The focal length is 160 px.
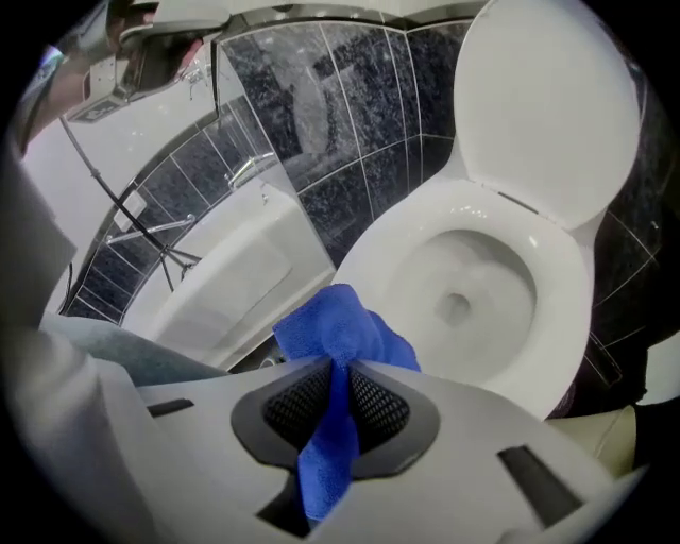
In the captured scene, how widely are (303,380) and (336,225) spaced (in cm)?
50.6

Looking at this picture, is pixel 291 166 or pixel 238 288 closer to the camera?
pixel 291 166

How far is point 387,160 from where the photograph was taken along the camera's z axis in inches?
19.05

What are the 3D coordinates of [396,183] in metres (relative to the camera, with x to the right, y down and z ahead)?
(0.221, -0.372, 0.574)

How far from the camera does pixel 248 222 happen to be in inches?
17.81

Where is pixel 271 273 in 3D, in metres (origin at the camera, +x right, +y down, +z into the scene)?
(-0.231, -0.008, 0.504)

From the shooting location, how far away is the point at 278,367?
85 millimetres

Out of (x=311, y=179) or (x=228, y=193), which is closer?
(x=311, y=179)

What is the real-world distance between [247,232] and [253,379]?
46.1 centimetres

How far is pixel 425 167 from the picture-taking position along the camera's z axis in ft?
1.925

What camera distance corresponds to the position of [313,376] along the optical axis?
0.086 metres

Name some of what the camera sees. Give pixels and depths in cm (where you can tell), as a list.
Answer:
- blue cloth [343, 338]: 10.7 cm
- toilet seat [570, 318]

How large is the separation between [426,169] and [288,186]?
604 mm

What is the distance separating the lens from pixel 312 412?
0.083 m

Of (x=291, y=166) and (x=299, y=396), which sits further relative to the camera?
(x=291, y=166)

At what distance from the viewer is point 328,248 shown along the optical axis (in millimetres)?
567

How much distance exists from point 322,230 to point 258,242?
19.9 cm

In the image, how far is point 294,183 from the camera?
14.42 inches
